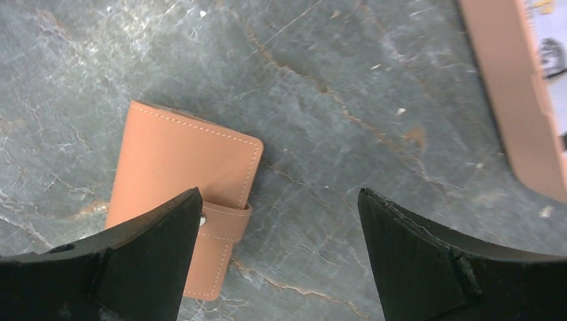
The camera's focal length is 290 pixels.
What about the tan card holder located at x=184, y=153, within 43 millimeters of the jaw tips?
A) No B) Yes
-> A)
